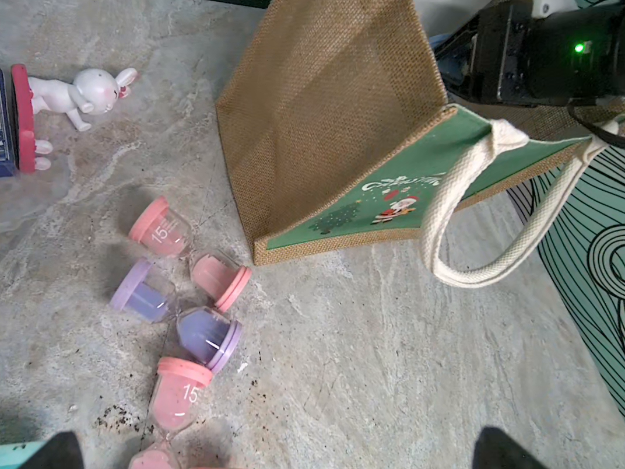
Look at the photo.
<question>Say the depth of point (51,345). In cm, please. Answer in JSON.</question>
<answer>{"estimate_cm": 27.5}</answer>
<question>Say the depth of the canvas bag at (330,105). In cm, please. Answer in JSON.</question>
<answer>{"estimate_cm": 28.0}</answer>
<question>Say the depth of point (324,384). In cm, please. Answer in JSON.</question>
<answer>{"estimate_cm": 38.1}</answer>
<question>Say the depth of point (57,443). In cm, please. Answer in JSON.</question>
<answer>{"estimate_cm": 8.4}</answer>
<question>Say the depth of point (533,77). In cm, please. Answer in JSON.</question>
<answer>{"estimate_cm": 30.1}</answer>
